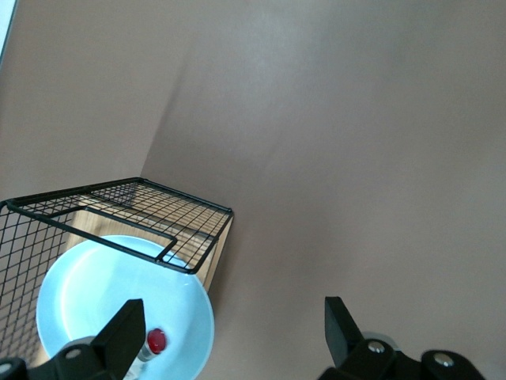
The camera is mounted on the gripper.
Q: How far am I from the plate @ [95, 293], measured at the fingertips? Use a full sentence.
A: The plate @ [95, 293] sits 22.8 centimeters from the gripper's fingertips.
